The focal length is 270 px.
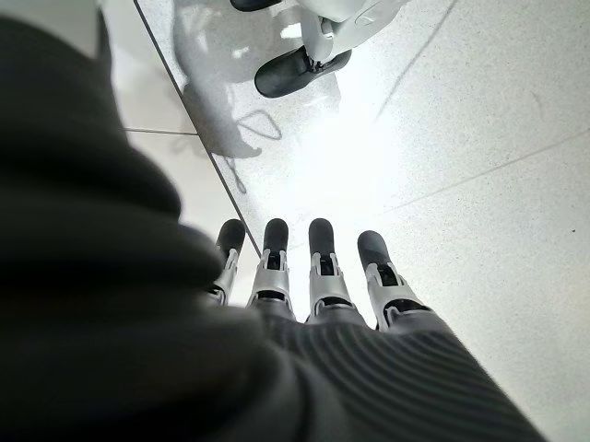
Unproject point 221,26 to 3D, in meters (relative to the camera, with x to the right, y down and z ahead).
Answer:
(-0.090, -0.359, 0.499)

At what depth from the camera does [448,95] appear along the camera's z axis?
1.650 feet

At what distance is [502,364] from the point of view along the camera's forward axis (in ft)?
2.148

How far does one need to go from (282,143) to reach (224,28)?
0.228 meters

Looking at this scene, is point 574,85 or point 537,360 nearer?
point 574,85

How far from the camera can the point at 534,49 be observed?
1.539 ft

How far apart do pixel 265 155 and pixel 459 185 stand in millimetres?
394

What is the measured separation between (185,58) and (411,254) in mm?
606

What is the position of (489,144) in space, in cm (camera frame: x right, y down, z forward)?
(41.4, -15.2, 52.2)

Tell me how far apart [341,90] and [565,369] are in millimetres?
858

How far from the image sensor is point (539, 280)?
1.942ft

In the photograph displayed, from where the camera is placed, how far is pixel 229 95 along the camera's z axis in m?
0.530

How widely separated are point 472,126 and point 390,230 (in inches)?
9.61

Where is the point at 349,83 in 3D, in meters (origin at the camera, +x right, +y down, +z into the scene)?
(0.145, -0.261, 0.510)

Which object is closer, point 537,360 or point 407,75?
point 407,75

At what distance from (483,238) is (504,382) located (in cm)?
39.5

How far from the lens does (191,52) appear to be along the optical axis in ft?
1.686

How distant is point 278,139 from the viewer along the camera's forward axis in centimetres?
54.7

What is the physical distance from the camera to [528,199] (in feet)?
1.790

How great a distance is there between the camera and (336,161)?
21.74 inches
